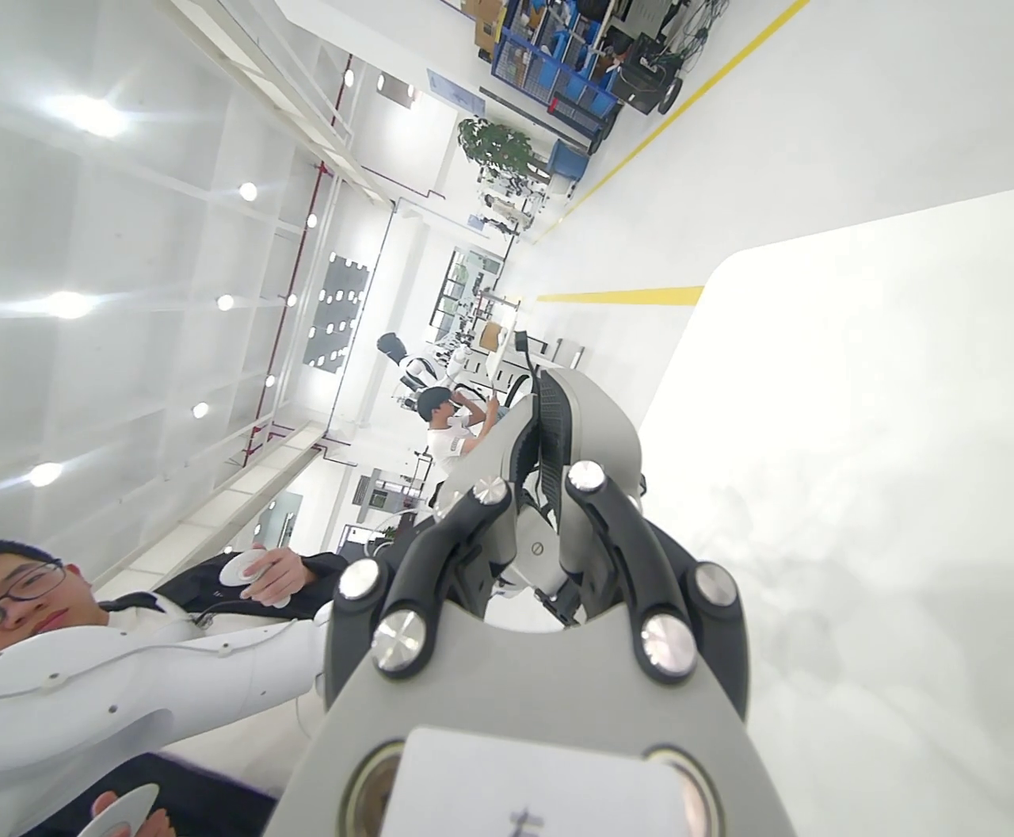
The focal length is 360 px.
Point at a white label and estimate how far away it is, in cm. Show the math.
Pixel: (459, 783)
Endpoints: (395, 782), (680, 782)
Size in the image = 680 - 395 = 285 px
Actual size: about 3.4 cm
Distance from the camera = focal length * actual size / size in the image = 360 * 3.4 / 285 = 4.3 cm
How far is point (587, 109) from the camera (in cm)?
442.0
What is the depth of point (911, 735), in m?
0.210
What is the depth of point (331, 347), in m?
6.219
